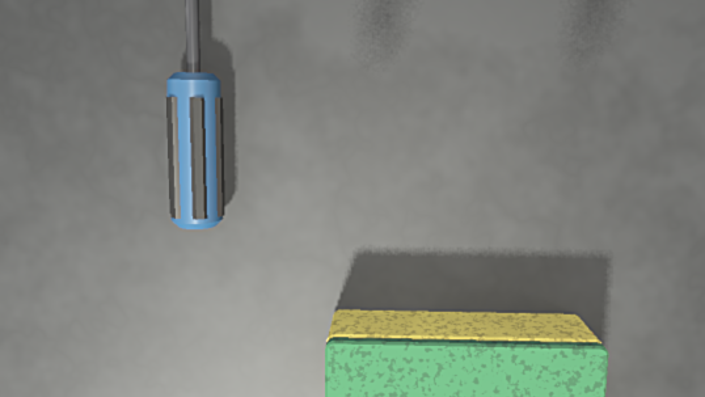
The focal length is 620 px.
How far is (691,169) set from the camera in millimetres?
272

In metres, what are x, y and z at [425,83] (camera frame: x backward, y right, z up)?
(-0.272, 0.032, 0.050)

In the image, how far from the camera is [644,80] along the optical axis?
267 mm

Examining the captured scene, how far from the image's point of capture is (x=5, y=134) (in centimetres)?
28.6

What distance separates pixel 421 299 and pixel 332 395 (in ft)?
0.202

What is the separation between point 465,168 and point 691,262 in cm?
11.1

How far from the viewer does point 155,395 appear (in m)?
0.303

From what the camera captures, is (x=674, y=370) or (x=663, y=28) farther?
(x=674, y=370)

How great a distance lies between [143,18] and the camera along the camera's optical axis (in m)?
0.274

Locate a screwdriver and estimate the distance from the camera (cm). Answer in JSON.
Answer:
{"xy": [194, 129], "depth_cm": 25.7}

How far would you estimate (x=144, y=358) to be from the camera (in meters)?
0.300

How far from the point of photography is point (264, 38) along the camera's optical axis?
0.272 metres

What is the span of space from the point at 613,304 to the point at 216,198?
18.5cm

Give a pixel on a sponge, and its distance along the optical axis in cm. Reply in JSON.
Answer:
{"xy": [461, 371], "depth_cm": 25.1}

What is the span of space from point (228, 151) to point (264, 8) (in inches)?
2.53

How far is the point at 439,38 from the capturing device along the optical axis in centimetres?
26.8

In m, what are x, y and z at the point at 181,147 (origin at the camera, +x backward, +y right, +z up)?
(-0.259, -0.071, 0.021)
